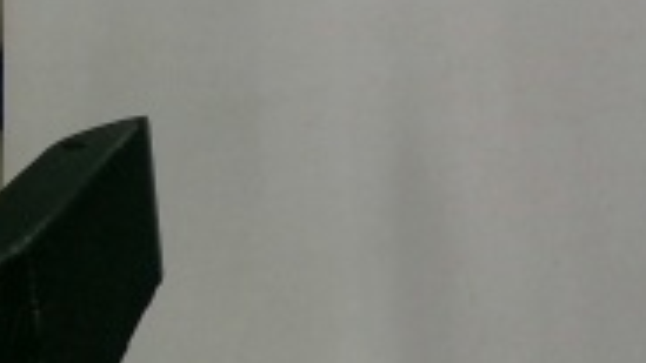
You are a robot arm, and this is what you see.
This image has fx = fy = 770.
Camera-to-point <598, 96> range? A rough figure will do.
Point <598, 96> sits about 227 millimeters away.

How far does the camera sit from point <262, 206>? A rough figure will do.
Looks like 231 millimeters.

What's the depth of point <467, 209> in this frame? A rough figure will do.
225 millimeters from the camera.

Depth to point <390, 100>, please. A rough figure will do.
Somewhere near 232 millimeters.

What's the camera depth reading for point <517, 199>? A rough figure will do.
Its depth is about 224 millimeters.

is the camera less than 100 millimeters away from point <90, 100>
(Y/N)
N.

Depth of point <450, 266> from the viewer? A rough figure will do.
I'd say 223 millimeters.

